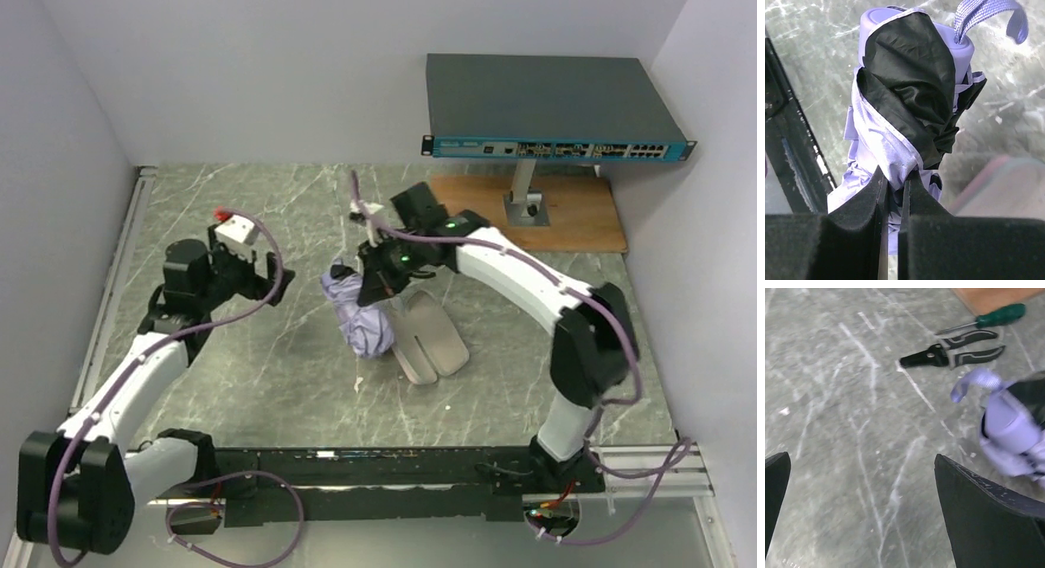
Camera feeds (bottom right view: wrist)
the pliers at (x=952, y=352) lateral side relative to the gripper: right
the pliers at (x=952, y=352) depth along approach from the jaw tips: 259mm
